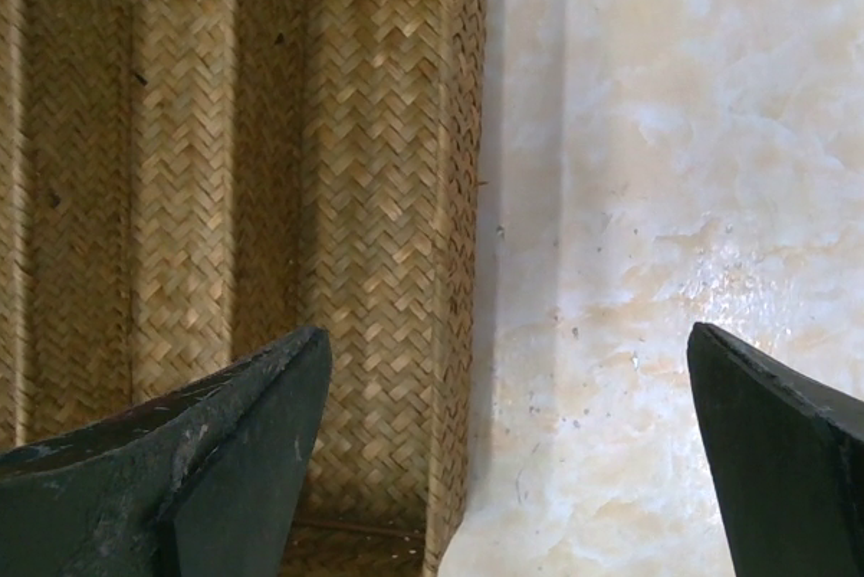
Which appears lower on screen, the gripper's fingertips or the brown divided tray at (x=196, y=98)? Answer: The gripper's fingertips
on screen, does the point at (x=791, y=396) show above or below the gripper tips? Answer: Below
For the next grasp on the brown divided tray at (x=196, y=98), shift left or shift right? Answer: Left
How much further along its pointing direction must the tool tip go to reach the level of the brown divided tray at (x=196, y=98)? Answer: About 16.2cm
